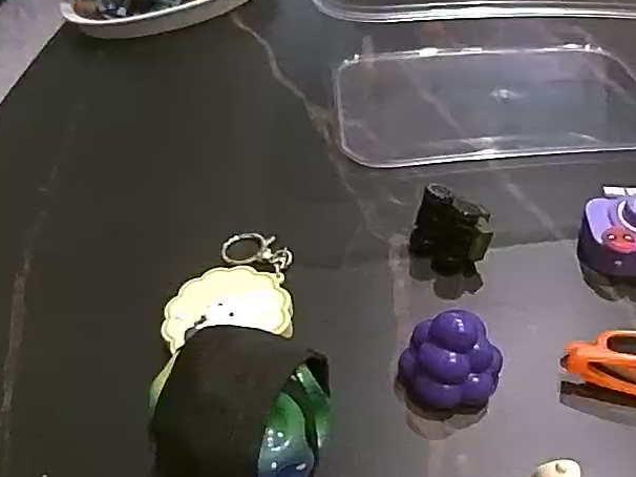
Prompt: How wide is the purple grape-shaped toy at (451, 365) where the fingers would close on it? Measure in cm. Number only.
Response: 3.8

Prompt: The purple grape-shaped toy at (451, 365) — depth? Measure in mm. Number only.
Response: 238

